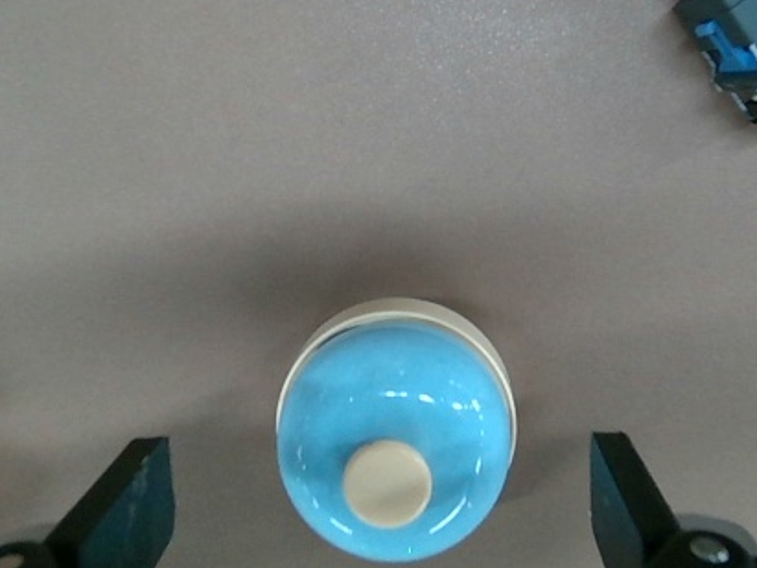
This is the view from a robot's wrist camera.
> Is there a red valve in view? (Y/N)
N.
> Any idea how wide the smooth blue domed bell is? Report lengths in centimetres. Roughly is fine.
About 6 centimeters across.
